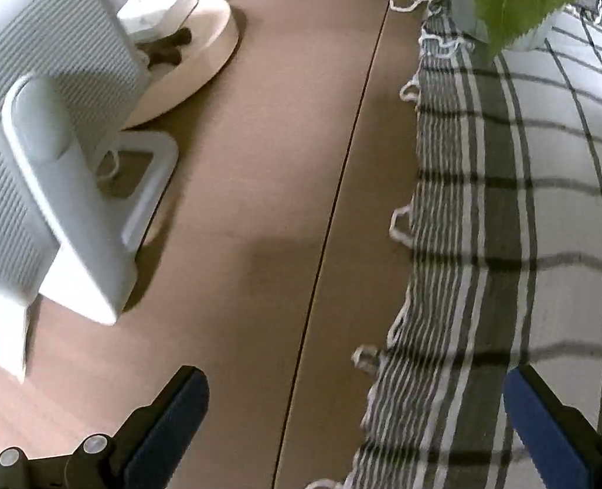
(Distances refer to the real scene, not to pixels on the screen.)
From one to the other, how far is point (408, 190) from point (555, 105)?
0.146m

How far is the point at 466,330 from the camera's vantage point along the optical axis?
6.40 inches

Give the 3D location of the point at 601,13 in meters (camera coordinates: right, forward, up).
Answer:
(0.317, 0.233, 0.274)

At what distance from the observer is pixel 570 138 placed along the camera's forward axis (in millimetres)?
194

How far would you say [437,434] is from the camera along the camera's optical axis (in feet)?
0.480

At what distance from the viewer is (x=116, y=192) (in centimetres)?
25.0

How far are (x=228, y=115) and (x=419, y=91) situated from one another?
0.141 metres

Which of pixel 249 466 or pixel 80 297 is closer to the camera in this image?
pixel 249 466

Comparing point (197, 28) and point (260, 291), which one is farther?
point (197, 28)

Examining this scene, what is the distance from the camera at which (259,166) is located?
0.234 metres

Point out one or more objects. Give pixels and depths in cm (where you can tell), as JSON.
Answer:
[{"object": "round wooden tray", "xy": [195, 44], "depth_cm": 26.3}, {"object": "white fan-like appliance", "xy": [9, 151]}, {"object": "checked cloth", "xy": [565, 219], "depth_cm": 17.2}, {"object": "brown table", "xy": [272, 219], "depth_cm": 21.6}]

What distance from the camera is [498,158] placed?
7.76 inches

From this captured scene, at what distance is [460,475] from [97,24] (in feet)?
0.915

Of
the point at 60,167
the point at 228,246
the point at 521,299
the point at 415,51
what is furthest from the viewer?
the point at 415,51

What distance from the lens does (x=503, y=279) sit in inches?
6.62

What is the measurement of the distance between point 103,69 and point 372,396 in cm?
21.0

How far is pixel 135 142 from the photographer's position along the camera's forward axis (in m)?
0.260

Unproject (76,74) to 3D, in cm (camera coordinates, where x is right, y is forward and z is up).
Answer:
(-10.7, 13.0, 7.9)
